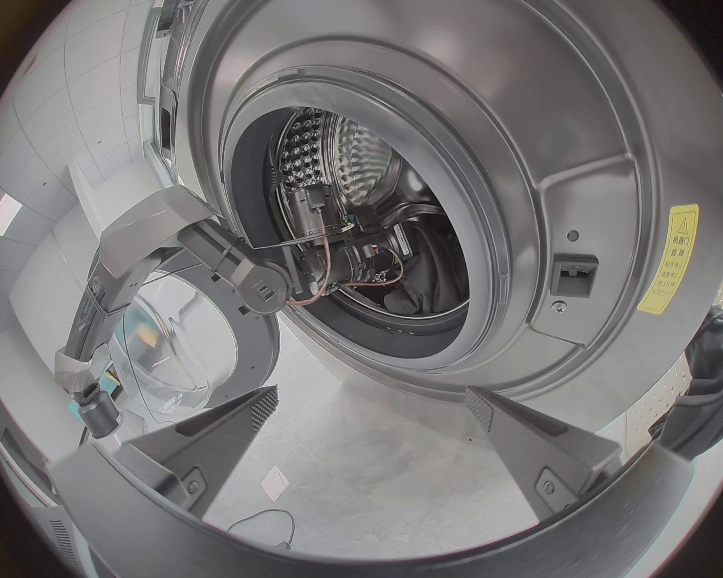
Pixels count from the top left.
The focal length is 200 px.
how far is point (472, 182) from point (458, 392) in real life
Tell me briefly.
That's roughly 24.1 cm.
Depth of point (264, 337) from the viewer? Tell me briefly.
Close to 35.7 cm.
Which is further off, point (519, 312) or point (458, 392)? Tell me briefly.
The more distant is point (458, 392).
how far apart point (519, 312) and point (211, 132)
Tell me briefly.
31.9 cm or so.
Depth of point (378, 424) from the viewer? Tell me briefly.
About 43.6 cm.
What's the z-distance of point (417, 364) from the camera? Tell me briefly.
About 21.9 cm from the camera.
From the camera's point of view, is point (211, 132) or point (472, 182) farther away? Tell me briefly.
Point (211, 132) lies farther out.
how far is point (264, 337) from point (417, 364) in real life
Tell me briefly.
Just about 28.2 cm.
